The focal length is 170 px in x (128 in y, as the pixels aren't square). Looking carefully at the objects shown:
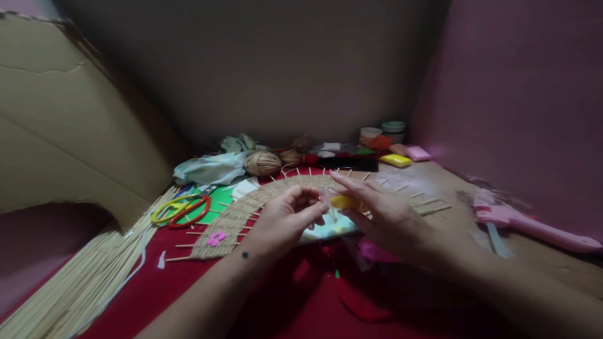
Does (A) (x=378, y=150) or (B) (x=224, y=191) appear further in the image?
(A) (x=378, y=150)

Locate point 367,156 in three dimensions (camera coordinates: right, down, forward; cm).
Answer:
(19.1, -5.1, 48.8)

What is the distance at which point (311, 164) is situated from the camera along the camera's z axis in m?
0.47

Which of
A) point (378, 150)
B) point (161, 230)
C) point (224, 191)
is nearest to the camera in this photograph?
point (161, 230)

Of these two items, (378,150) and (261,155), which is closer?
(261,155)

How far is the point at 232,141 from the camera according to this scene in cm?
46.7

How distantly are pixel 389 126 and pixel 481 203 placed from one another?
0.32m

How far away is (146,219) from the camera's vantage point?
0.34 m

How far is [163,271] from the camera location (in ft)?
0.83

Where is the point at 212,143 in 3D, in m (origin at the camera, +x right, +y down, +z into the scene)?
(-0.273, -0.108, 0.501)

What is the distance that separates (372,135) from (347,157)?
12.3 centimetres

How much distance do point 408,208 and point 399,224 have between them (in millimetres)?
26

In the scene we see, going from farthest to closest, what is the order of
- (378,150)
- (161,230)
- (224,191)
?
(378,150) → (224,191) → (161,230)

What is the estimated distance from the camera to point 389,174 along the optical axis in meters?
0.41

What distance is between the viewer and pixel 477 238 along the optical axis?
10.08 inches

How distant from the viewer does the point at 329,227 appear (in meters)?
0.27

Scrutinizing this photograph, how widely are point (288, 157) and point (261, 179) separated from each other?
0.11m

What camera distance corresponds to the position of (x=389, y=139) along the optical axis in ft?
1.59

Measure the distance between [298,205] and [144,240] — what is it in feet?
0.99

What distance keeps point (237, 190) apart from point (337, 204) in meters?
0.27

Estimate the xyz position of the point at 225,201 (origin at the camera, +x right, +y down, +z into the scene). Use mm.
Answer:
(-169, 95, 373)

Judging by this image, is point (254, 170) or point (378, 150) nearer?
point (254, 170)

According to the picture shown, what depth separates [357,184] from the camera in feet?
0.61
